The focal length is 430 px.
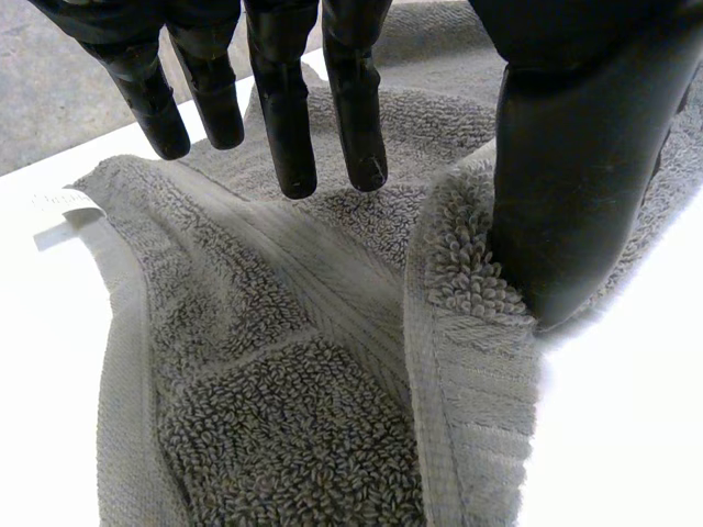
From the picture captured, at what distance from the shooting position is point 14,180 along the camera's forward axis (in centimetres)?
52.5

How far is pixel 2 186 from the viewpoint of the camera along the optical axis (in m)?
0.513

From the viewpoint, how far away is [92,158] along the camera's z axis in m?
0.543

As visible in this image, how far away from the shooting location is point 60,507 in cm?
21.3

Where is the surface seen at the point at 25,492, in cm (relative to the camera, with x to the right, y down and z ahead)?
(-16.7, 11.5, 21.9)

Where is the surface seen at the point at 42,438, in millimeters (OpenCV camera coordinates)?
(-175, 97, 242)

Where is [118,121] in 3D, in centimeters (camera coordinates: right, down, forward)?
(-33.7, -21.0, 61.6)

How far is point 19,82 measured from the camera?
53.6 cm

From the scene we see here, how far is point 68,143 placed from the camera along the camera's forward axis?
586 millimetres

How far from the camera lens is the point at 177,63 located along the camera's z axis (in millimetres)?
644

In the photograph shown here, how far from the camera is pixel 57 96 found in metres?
0.564

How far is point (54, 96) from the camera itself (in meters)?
0.562

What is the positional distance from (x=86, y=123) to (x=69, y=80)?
5.5 cm
